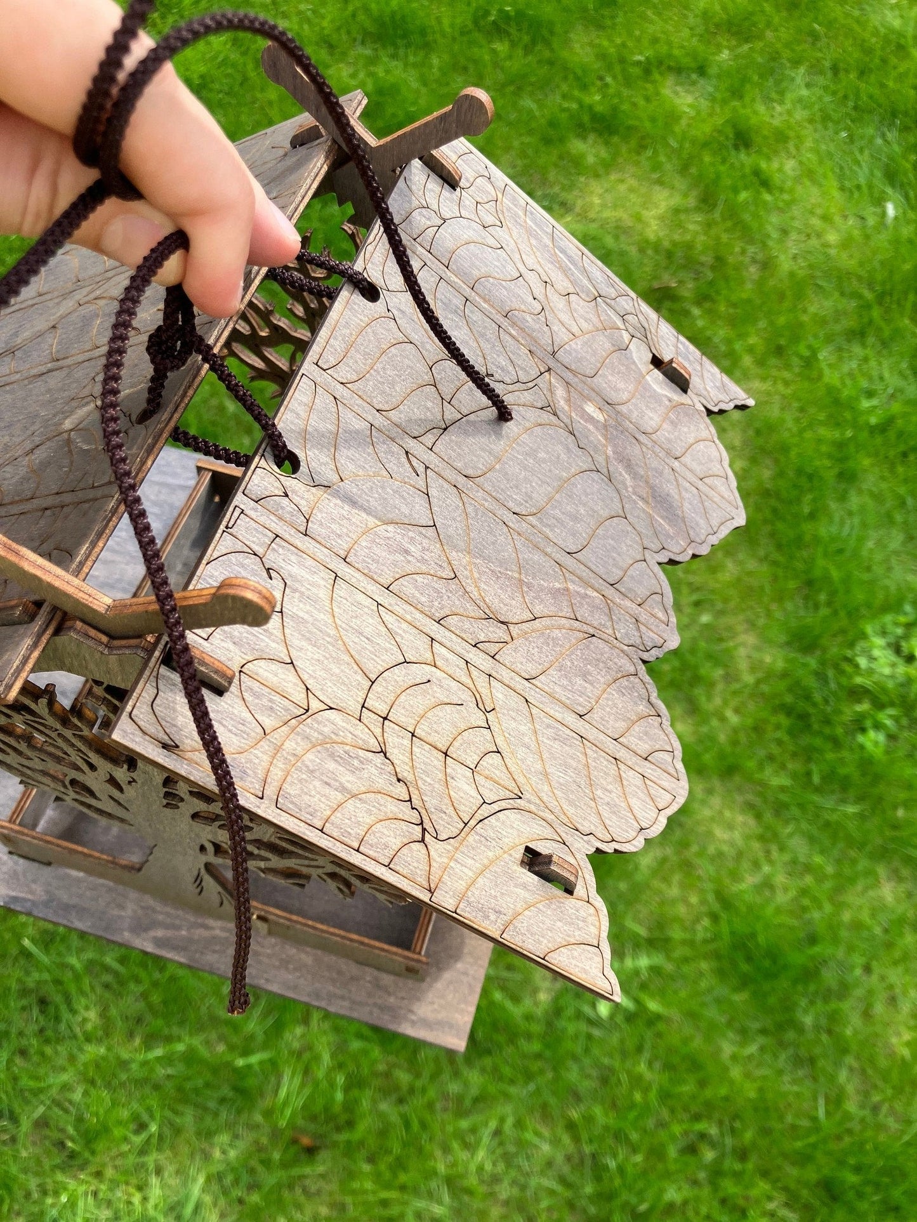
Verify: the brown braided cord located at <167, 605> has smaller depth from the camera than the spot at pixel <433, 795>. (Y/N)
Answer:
Y.
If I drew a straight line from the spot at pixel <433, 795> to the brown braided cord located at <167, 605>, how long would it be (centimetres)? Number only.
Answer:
9.6
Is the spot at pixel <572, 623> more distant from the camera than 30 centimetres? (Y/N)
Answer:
Y.
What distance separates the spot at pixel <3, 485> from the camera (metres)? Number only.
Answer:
0.344
